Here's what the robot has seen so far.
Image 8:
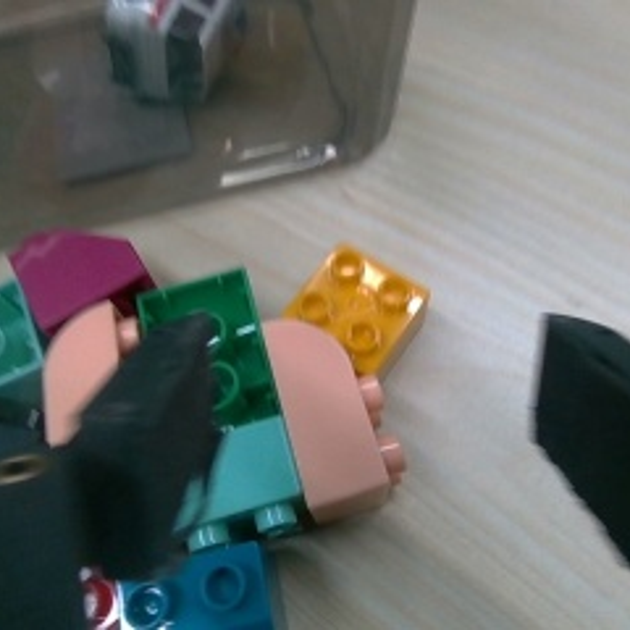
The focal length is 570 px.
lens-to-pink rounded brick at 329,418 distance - 13.5 cm.
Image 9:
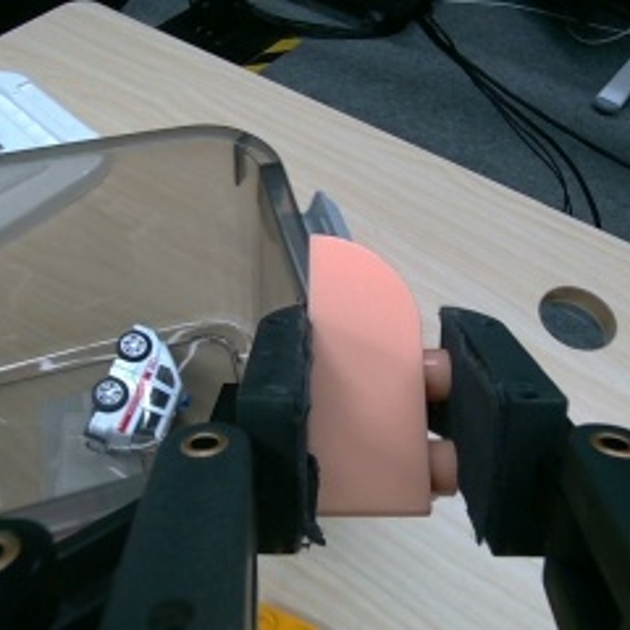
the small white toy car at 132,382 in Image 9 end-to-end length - 5.6 cm.
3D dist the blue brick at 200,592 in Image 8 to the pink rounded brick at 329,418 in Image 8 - 4.6 cm.
